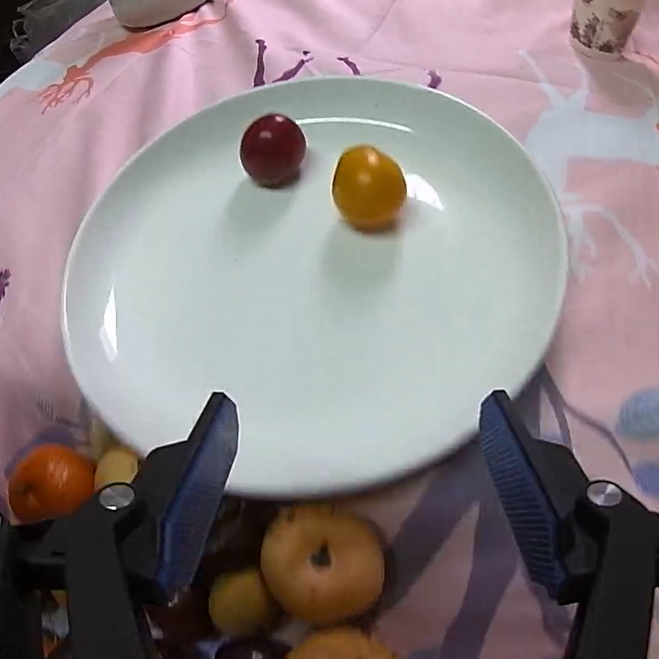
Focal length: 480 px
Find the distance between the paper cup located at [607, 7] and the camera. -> 31.7 cm
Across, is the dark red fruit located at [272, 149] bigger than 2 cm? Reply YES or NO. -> YES
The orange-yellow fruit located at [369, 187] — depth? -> 23.8 cm
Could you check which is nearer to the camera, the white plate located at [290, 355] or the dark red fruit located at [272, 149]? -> the white plate
